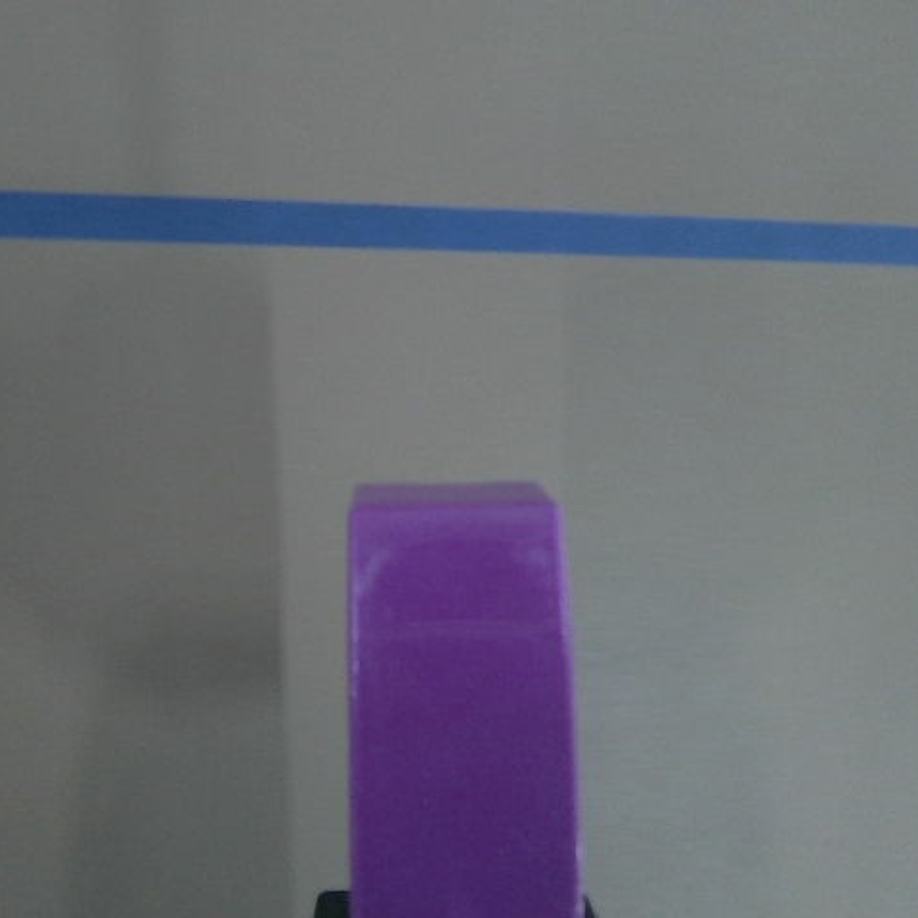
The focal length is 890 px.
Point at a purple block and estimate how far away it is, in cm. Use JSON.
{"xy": [463, 760], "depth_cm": 12.2}
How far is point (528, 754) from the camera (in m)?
0.122
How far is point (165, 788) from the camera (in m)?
0.216
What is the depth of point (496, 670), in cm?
12.3
